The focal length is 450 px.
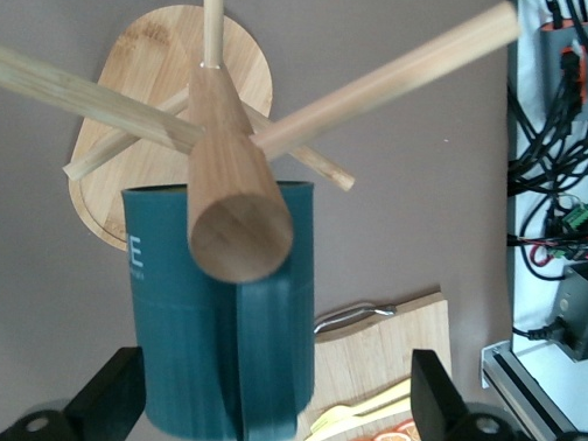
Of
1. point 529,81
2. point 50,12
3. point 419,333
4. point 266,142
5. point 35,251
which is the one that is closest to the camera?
point 266,142

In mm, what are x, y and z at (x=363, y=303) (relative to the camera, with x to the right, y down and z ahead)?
(78, 94, 511)

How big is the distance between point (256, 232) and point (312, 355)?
0.070 meters

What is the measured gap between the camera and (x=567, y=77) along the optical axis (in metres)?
0.385

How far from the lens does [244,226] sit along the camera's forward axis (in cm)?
10.2

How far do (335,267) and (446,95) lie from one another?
0.204 metres

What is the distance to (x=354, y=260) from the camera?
0.480 m

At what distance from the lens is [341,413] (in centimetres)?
55.9

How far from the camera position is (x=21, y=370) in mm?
458

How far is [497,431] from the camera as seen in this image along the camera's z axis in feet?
0.336

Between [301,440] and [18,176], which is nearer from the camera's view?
[18,176]

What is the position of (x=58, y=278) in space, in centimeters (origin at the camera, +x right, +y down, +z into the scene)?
(-21.4, 5.2, 41.8)

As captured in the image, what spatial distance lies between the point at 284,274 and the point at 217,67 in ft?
0.459

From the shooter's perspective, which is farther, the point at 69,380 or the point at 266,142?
the point at 69,380

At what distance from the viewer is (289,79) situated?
1.230ft

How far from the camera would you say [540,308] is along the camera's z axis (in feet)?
1.956

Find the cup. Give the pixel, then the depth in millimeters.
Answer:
(221, 322), 150 millimeters

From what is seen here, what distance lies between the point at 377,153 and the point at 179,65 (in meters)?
0.194
